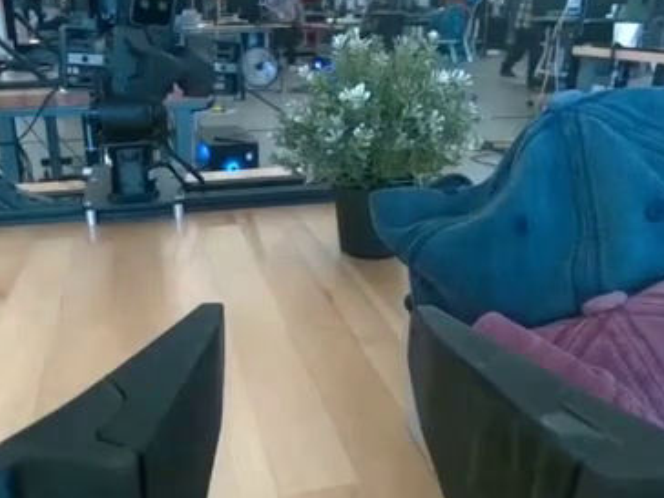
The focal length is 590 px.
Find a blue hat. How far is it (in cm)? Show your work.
Location: (624, 197)
Endpoints: (559, 103), (622, 289)
Apparent span = sqrt((622 - 559)^2 + (289 - 103)^2) = 196 px
Real span ≈ 8.9 cm
Distance = focal length * real span / apparent span = 590 * 8.9 / 196 = 26.8 cm
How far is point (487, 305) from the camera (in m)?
0.27
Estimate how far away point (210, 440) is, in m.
0.09
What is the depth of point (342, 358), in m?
0.45
